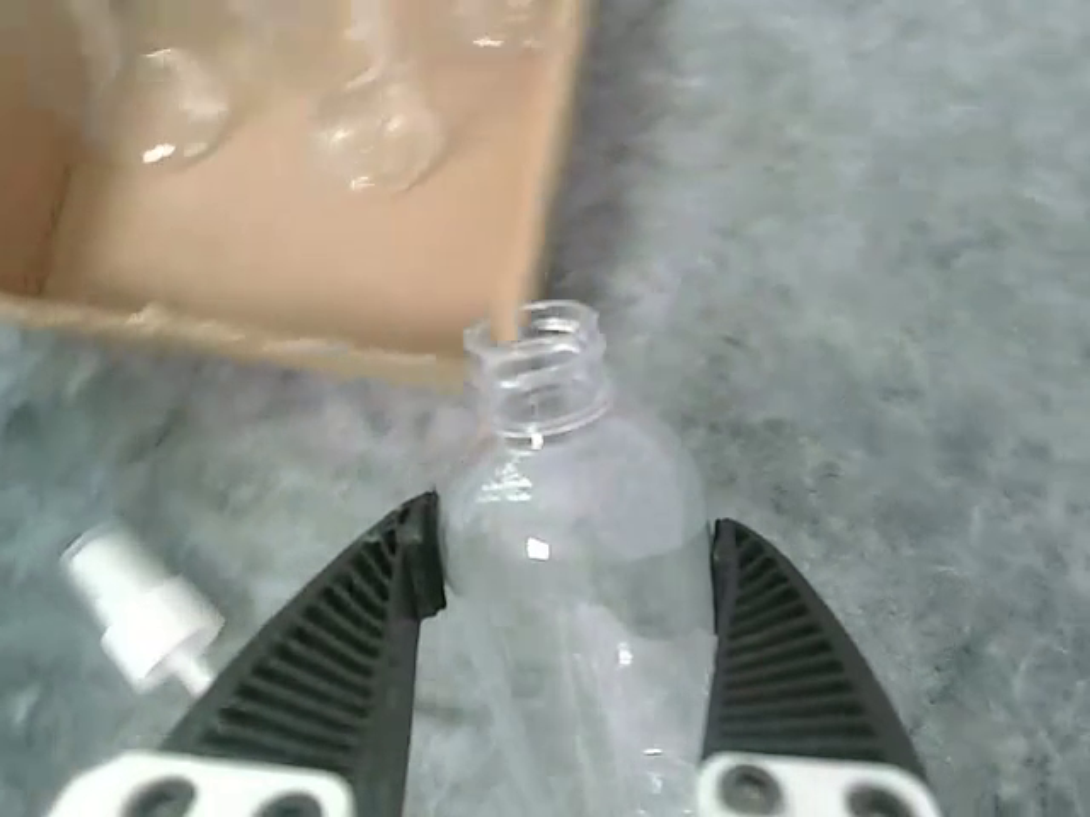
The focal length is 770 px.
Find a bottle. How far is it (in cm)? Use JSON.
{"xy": [576, 552], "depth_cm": 12.4}
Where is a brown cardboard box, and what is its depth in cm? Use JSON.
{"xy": [240, 254], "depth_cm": 24.9}
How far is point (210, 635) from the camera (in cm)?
22.0
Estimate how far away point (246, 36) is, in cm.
25.8
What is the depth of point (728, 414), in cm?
23.1
